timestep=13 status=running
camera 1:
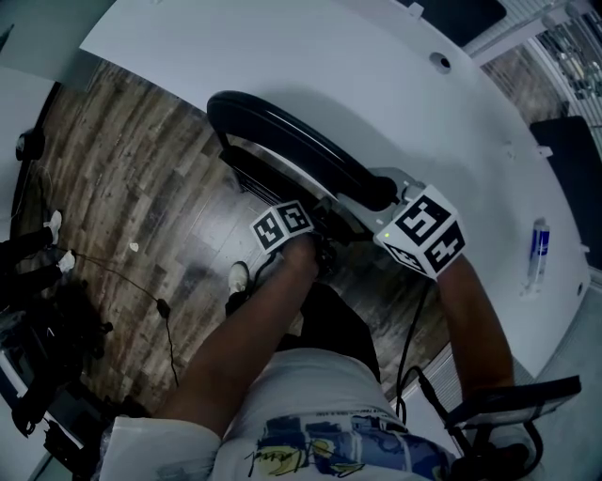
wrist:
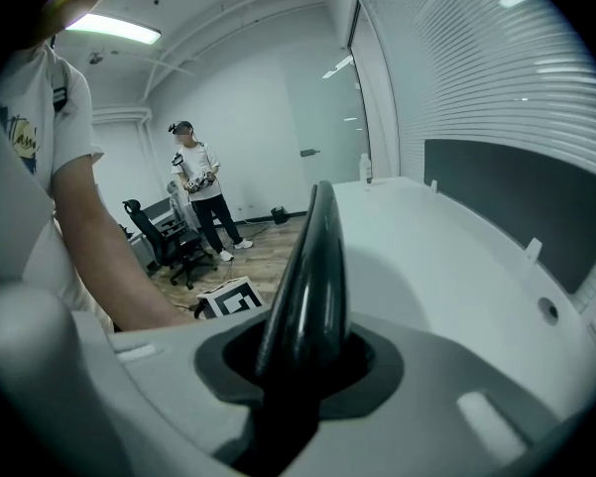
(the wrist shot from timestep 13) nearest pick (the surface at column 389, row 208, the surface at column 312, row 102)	the surface at column 389, row 208
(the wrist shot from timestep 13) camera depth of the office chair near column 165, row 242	1.4 m
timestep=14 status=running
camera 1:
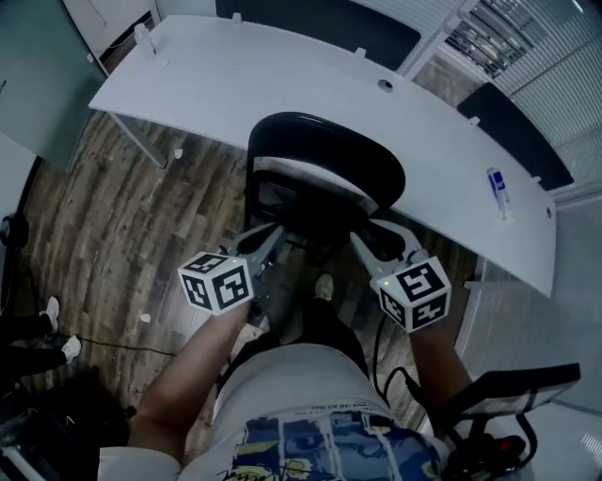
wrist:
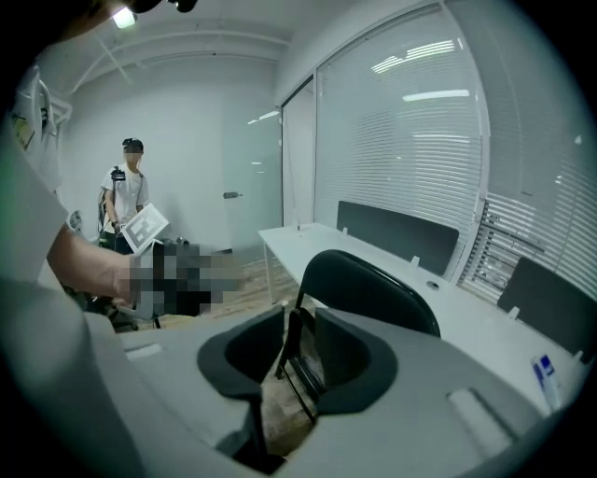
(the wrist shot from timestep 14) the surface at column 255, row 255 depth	2.2 m
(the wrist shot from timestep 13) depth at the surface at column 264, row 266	1.6 m
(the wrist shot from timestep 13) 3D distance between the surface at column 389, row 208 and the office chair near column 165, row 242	2.1 m
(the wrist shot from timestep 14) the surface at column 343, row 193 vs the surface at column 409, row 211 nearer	the surface at column 409, row 211
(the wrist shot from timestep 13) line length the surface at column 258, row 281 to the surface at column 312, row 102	2.3 m
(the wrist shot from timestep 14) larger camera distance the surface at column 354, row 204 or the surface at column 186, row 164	the surface at column 186, row 164
